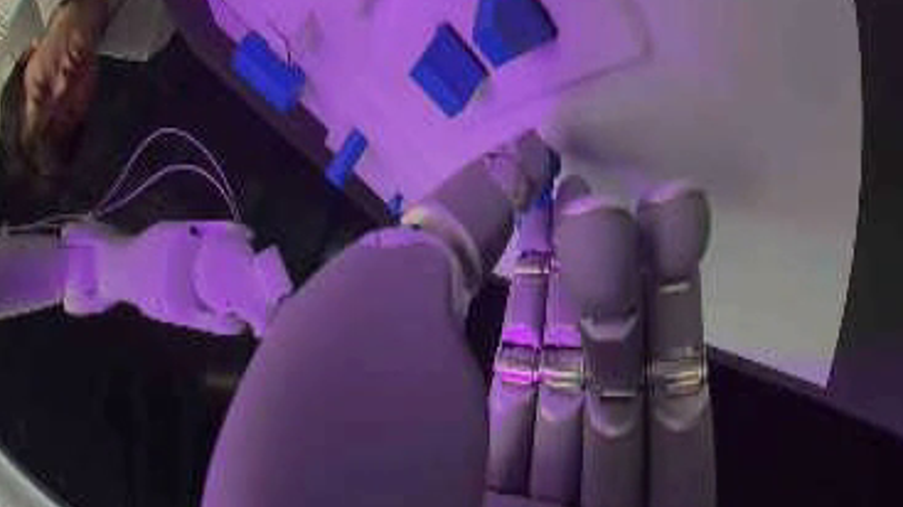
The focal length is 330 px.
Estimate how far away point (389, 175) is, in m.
0.28
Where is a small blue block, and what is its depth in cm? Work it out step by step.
Location: (449, 70)
Edge pixels: (426, 48), (471, 93)
Apparent size = √((471 - 426)² + (93 - 48)²) = 64 px
True size ≈ 2.0 cm
Depth = focal length × true size / apparent size = 330 × 2.0 / 64 = 10.3 cm
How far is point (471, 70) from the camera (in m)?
0.10
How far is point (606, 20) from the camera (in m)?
0.07
